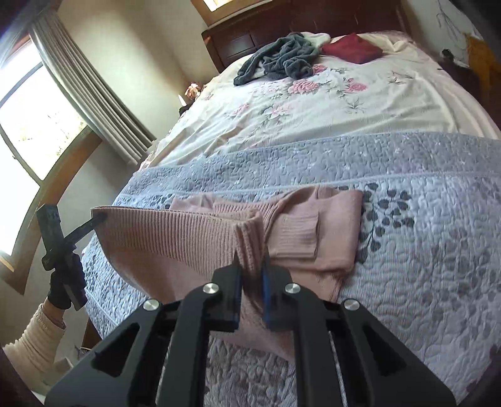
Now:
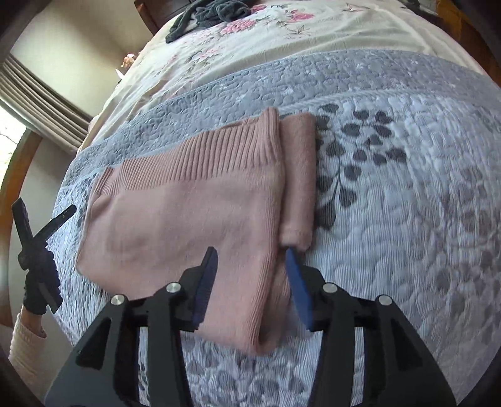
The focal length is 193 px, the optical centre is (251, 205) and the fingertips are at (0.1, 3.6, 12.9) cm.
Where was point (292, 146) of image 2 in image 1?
[347, 212]
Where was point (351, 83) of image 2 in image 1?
[388, 167]
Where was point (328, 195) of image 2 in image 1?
[364, 244]
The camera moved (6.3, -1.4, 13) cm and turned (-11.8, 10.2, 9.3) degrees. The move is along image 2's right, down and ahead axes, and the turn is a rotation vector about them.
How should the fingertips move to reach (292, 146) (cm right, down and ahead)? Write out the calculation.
Match in image 1: (347, 212)
Lens distortion: small
With the camera's turn undone = (347, 212) rotated by (11.8, -10.2, -9.3) degrees = (306, 161)
Disparity in y = 161 - 146 = 15 px
Pixels from centre = 161 - 205 = -44 px
Depth = (focal length * move down - pixels from centre * move ahead) / disparity = (193 * (-1.4) - (-44) * 13) / 15 = (-270.2 - (-572)) / 15 = 301.8 / 15 = 20.1 cm
Right of the camera ~ 4.5 cm
Down from the camera ~ -6.4 cm
Offset = (right, down, depth) - fingertips = (4.5, -6.4, 20.1) - (0.1, 3.6, 12.9) = (4.4, -10.0, 7.2) cm
Between the fingers? no
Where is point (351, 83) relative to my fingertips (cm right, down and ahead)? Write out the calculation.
Match in image 1: (388, 167)
Lens distortion: too large to triangulate
Depth ~ 21.0 cm
Right of the camera ~ 14.5 cm
Down from the camera ~ -17.7 cm
Offset = (right, down, depth) - fingertips = (14.5, -17.7, 21.0) - (0.1, 3.6, 12.9) = (14.4, -21.3, 8.1) cm
Between the fingers? no
